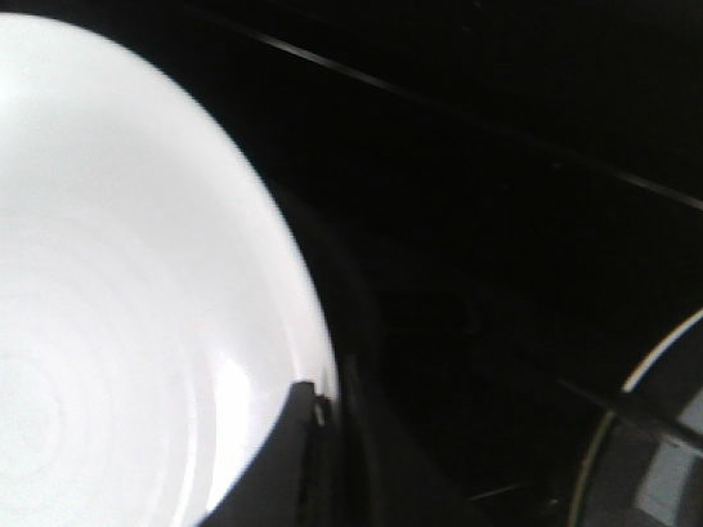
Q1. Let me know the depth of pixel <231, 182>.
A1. 127 mm.

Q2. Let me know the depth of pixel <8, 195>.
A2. 142 mm.

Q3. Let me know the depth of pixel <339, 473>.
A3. 89 mm.

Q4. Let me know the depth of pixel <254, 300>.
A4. 128 mm.

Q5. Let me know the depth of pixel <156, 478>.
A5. 136 mm.

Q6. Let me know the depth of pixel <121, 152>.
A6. 135 mm.

